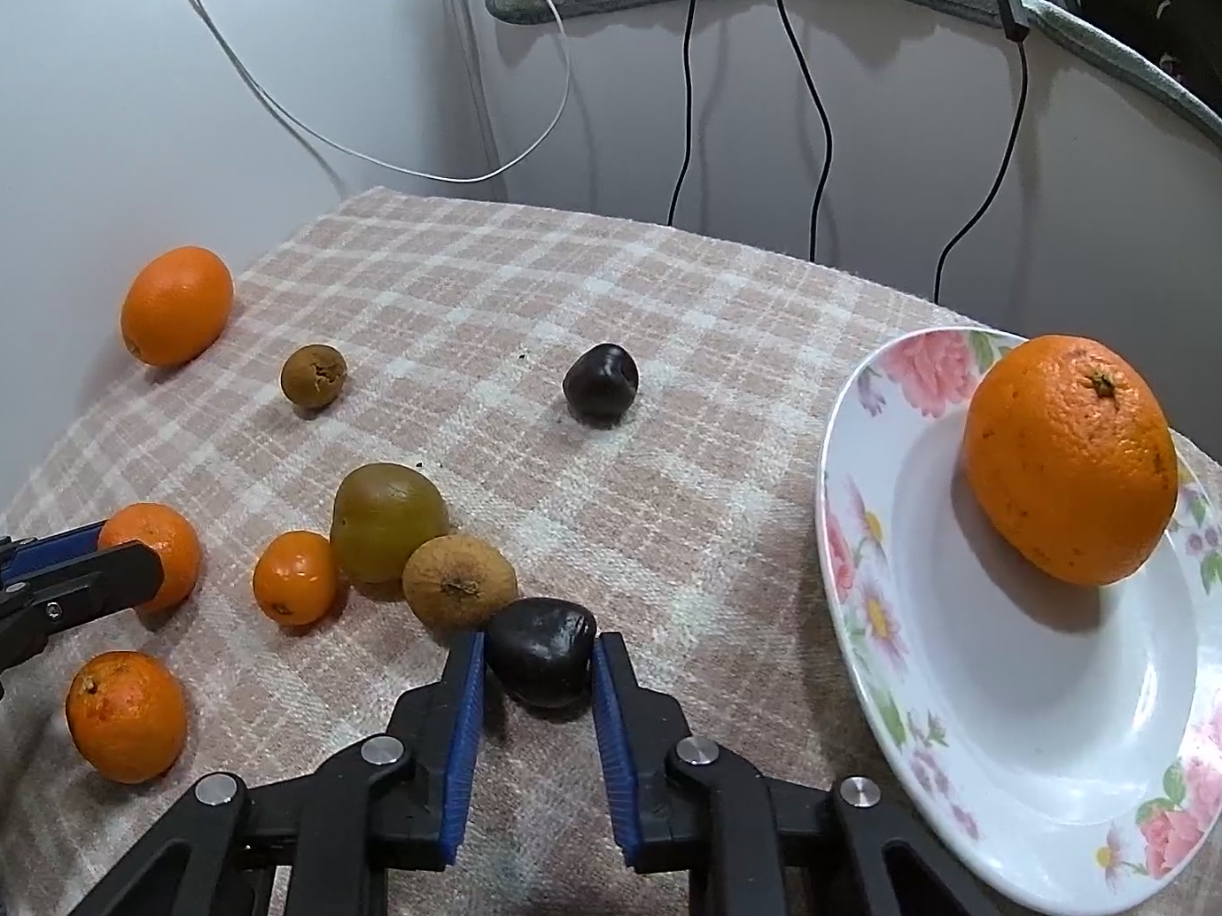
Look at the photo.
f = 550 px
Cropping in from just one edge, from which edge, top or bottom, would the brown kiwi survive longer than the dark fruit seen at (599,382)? top
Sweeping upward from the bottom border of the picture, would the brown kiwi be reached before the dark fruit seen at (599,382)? yes
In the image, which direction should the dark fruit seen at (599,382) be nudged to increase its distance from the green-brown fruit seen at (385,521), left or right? right
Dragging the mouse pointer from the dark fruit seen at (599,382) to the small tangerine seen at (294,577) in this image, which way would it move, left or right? left
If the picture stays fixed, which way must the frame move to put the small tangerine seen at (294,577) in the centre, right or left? left
